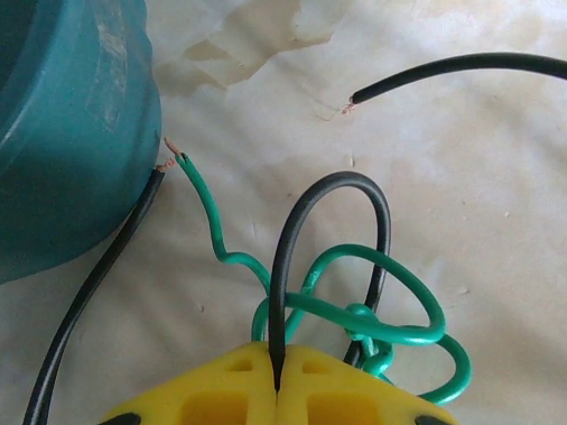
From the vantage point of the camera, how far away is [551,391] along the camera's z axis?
101mm

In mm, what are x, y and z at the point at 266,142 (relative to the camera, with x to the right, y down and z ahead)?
(-5, -20, 128)

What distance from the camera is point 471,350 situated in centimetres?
10.6

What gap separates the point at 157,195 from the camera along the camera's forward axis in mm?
130

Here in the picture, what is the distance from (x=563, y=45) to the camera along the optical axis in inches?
4.75

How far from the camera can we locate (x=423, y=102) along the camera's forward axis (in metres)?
0.123

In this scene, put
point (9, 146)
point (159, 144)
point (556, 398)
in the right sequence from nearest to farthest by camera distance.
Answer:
point (9, 146) → point (556, 398) → point (159, 144)

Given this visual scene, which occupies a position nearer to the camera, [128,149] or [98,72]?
[98,72]

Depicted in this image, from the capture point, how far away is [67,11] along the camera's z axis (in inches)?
2.71

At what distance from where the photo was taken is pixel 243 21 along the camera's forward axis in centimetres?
14.0

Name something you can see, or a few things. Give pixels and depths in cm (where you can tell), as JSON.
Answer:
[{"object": "green cable", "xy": [371, 322]}, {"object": "teal bin", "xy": [24, 103], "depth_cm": 6.5}]

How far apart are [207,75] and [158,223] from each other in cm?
4.9

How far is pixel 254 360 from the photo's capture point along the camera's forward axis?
0.273 ft

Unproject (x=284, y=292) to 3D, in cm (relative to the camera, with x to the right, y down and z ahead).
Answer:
(0.0, 1.5, 8.6)

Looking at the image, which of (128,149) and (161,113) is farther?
(161,113)

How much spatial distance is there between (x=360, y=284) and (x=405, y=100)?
0.053 meters

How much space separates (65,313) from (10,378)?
0.94 inches

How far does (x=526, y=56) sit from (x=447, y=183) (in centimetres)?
3.9
